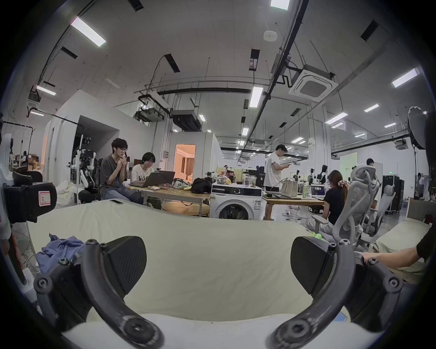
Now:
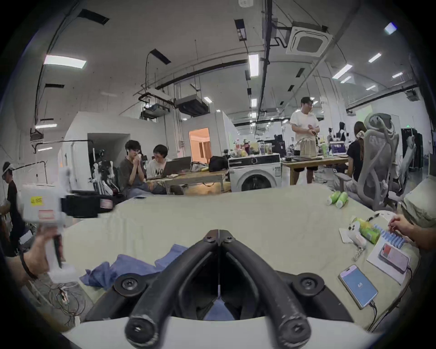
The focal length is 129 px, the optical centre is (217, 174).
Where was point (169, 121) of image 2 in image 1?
[160, 128]
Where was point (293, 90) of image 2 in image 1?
[284, 127]
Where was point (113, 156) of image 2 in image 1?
[97, 147]
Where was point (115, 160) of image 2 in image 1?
[97, 151]
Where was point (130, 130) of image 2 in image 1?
[121, 126]
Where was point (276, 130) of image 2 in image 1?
[259, 162]
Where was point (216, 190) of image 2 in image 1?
[192, 210]
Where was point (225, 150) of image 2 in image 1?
[209, 173]
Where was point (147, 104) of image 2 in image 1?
[145, 105]
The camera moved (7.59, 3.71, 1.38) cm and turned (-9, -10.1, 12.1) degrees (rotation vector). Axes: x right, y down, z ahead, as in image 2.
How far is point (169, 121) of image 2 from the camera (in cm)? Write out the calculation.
Same point in image 1: (160, 128)
Lens distortion: too large to triangulate
Depth ~ 598.8 cm
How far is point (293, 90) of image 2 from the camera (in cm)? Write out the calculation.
Same point in image 1: (284, 127)
Lens distortion: too large to triangulate
Depth ~ 642.7 cm
